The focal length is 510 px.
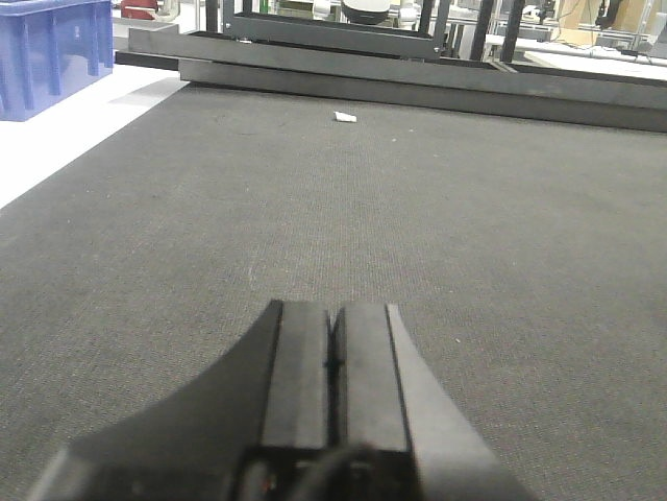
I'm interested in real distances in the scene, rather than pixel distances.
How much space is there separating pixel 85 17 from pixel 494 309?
96.3 centimetres

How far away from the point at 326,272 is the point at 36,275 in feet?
0.679

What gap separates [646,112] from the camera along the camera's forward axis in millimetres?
961

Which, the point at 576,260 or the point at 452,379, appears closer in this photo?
the point at 452,379

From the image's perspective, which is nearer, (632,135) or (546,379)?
(546,379)

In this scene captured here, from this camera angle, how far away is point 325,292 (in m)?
0.375

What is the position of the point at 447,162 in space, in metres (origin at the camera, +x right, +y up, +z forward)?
(0.169, 0.087, 0.690)

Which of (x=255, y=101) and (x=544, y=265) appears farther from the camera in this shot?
(x=255, y=101)

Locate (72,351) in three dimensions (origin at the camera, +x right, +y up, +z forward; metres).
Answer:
(-0.142, -0.070, 0.295)

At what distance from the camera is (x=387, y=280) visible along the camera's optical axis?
39.8 centimetres

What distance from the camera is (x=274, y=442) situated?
0.230 feet

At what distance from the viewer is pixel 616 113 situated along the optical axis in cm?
96.5

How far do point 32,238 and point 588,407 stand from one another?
16.15 inches

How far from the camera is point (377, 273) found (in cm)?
40.5

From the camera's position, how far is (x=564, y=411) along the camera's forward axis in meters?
0.288

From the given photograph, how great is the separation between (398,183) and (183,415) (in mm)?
544

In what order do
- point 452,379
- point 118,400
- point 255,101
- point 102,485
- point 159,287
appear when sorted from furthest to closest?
point 255,101 > point 159,287 > point 452,379 > point 118,400 > point 102,485

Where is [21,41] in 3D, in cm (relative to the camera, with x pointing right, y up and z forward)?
(-43.5, 27.0, 75.1)

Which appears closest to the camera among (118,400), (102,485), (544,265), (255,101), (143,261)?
(102,485)

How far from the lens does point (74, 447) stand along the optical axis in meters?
0.065

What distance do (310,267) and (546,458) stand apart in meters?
0.209

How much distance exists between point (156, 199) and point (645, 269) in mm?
453

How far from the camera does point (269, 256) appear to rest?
16.40 inches
